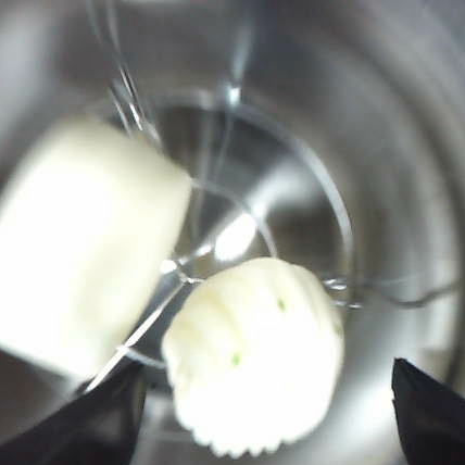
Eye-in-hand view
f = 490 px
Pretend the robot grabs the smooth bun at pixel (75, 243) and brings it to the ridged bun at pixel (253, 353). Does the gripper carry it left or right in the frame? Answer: right
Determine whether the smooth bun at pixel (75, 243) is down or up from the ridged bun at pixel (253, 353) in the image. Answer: up
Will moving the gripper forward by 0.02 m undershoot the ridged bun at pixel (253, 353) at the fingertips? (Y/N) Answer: N
